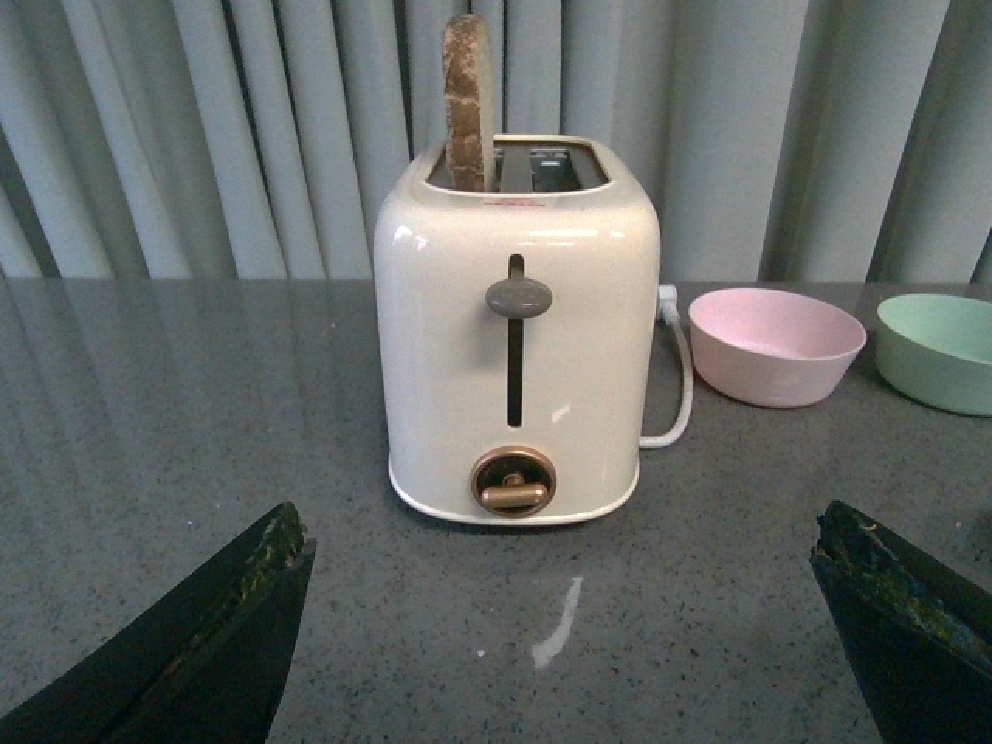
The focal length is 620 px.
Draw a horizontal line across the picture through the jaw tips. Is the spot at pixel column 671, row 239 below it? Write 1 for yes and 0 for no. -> 0.
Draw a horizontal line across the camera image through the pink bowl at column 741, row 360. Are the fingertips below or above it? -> The fingertips appear below the pink bowl at column 741, row 360 in the camera image.
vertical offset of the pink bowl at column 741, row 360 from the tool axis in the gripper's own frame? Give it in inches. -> Shift 4.7 inches down.
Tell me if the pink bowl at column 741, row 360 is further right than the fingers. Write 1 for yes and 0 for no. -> 1
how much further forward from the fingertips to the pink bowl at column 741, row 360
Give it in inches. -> 10.9 inches from the fingertips.
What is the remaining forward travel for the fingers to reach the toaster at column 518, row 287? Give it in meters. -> 0.130 meters in the pointing direction.
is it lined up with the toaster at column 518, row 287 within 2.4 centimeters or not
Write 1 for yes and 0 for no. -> 1
